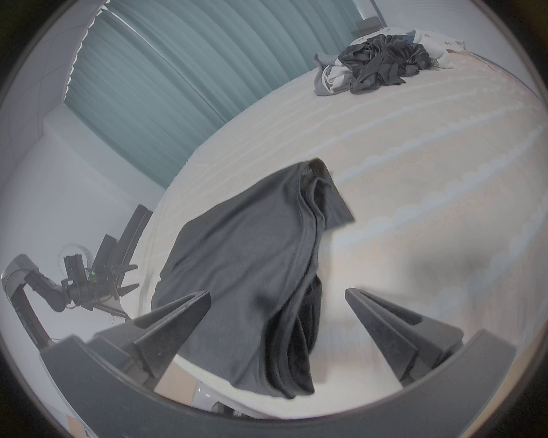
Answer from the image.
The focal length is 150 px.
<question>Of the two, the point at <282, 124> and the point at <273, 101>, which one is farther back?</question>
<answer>The point at <273, 101>.</answer>
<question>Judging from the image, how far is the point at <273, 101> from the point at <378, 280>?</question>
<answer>81.3cm.</answer>
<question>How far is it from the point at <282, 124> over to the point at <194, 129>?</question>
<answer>163.2cm.</answer>
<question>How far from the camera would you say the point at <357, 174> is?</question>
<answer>14.8cm.</answer>
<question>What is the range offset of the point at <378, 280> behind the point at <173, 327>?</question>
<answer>3.8cm.</answer>
